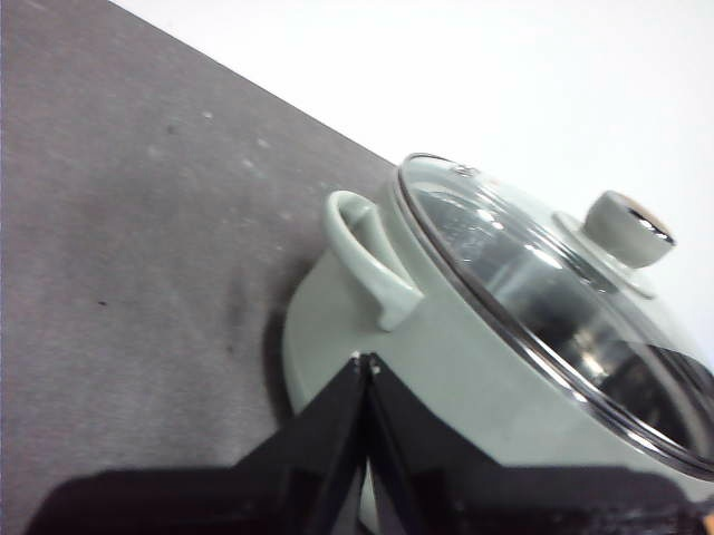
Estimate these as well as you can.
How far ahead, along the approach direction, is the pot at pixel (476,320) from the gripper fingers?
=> 68 mm
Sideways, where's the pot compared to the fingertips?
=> 45 mm right
